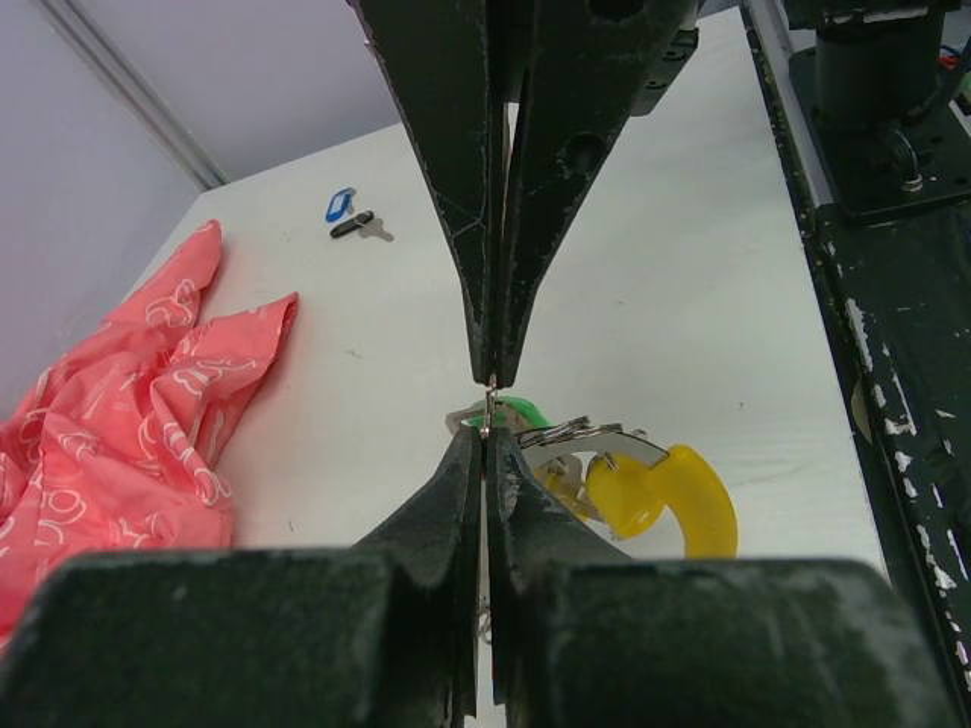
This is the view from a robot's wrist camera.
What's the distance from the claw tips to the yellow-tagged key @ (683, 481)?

Estimated at 60 mm.

